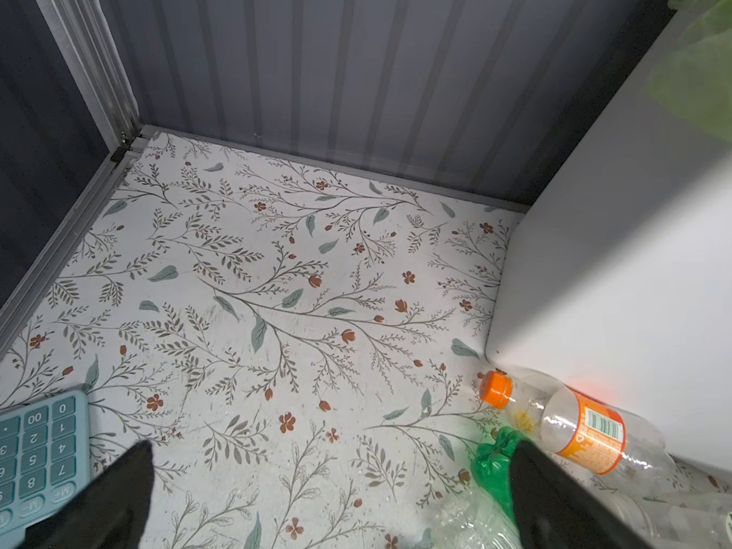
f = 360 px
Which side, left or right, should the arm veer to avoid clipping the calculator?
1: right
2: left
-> 1: right
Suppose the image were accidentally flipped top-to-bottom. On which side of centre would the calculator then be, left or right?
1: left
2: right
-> 1: left
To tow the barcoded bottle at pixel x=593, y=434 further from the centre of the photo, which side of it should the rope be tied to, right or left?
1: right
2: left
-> 1: right
